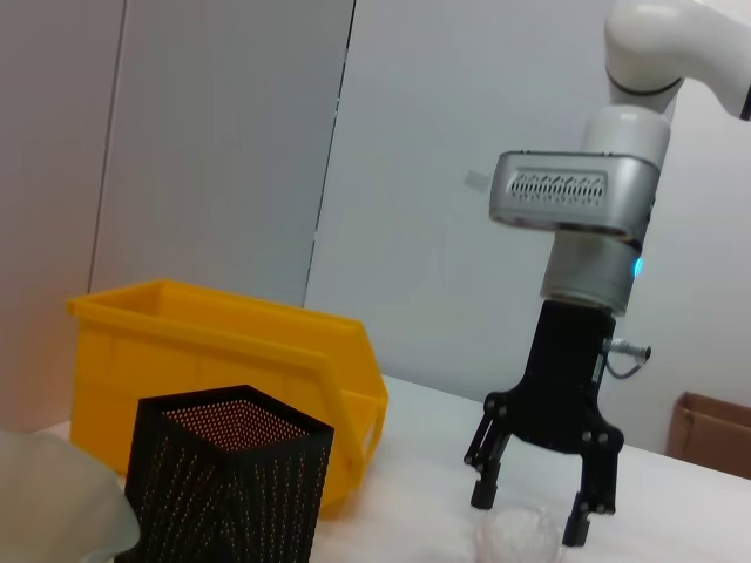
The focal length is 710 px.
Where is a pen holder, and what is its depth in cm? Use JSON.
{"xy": [228, 466], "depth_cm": 31.0}
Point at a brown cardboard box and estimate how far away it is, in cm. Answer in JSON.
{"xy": [710, 428], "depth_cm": 226.2}
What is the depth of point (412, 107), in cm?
87.7
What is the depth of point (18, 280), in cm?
50.6
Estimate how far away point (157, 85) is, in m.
0.596
